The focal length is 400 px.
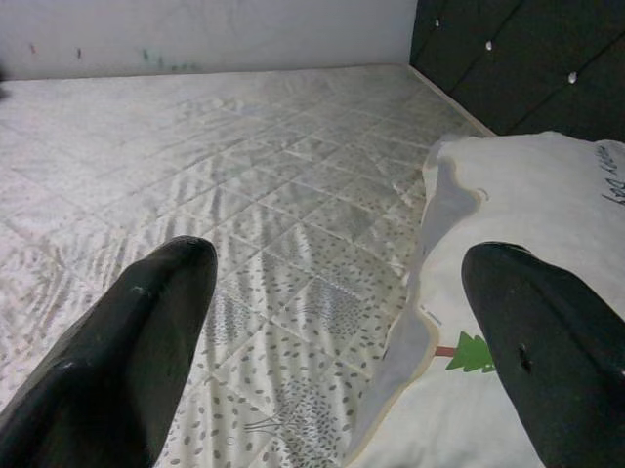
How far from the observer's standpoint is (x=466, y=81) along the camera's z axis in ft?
3.224

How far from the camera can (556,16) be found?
70.4cm

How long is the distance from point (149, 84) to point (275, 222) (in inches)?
29.28

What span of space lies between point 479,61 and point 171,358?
1039 mm

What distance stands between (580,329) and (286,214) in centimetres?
60.9

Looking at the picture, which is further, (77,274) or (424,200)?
(424,200)

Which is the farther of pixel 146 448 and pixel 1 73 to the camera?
pixel 1 73

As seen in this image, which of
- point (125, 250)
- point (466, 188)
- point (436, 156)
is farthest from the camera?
point (436, 156)

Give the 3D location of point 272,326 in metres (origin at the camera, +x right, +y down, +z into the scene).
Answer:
(-0.053, 0.114, 0.490)

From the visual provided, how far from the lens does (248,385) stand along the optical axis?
42.9 cm

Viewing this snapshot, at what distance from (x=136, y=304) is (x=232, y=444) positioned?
0.373m

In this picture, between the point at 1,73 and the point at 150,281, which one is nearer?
the point at 150,281

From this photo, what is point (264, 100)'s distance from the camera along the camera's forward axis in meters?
1.040

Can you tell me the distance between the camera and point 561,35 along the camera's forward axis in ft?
2.294

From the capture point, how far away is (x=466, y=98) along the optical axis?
99.0 cm

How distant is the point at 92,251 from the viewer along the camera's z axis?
0.589 meters

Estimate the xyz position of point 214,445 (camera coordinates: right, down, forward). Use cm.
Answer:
(-9.8, 20.4, 38.1)

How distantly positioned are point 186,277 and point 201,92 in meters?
1.111

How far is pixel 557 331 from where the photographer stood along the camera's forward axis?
6.6 cm

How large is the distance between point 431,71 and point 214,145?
2.236 feet

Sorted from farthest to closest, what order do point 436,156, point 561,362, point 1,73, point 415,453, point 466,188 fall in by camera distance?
point 1,73, point 436,156, point 466,188, point 415,453, point 561,362

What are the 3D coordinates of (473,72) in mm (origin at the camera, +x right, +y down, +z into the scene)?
(378, -390, 953)

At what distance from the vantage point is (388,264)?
578 mm
